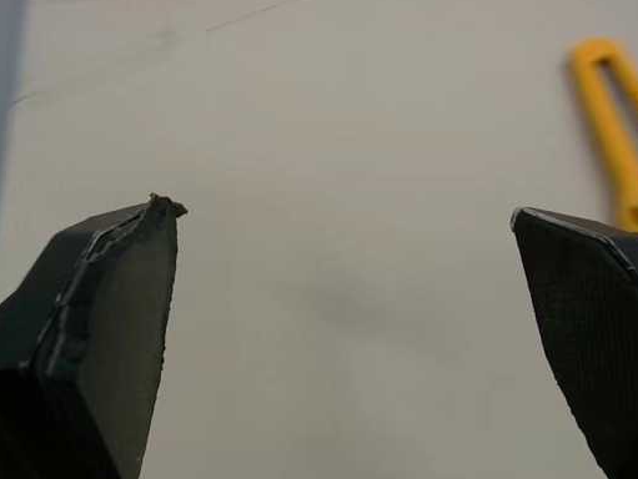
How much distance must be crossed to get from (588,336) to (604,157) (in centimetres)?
20.6

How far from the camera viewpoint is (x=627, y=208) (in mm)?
217

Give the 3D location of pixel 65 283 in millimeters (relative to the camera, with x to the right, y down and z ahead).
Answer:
(-32, 6, 61)

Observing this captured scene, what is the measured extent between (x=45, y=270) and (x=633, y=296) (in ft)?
0.254

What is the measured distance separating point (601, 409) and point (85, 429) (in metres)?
0.070

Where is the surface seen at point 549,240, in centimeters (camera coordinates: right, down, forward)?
(4.0, 0.0, 8.5)

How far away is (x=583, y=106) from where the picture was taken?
0.268m

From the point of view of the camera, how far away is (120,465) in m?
0.063

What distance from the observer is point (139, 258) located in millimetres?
74

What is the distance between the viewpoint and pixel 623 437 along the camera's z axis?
0.065 metres

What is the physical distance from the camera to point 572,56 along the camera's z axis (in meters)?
0.292

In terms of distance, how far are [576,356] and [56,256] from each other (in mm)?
79

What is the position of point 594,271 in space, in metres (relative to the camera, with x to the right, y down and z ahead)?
(0.040, 0.005, 0.071)

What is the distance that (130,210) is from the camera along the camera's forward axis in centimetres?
8.6

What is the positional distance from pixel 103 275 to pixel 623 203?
9.04 inches

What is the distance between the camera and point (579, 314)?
0.075 metres

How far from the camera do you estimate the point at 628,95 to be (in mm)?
260
